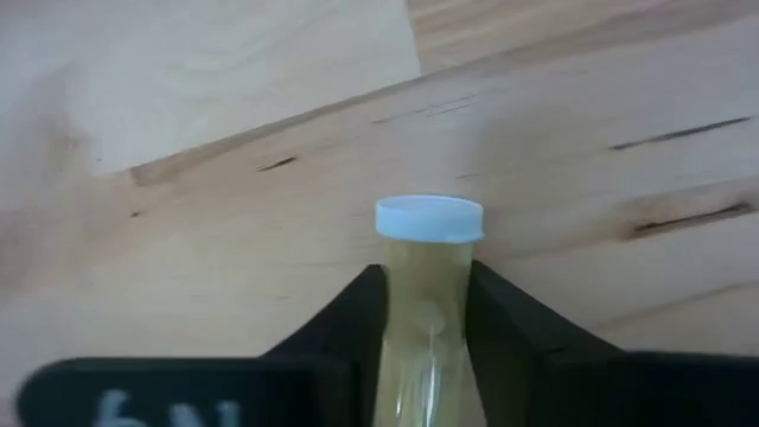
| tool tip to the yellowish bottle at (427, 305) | 10 mm |
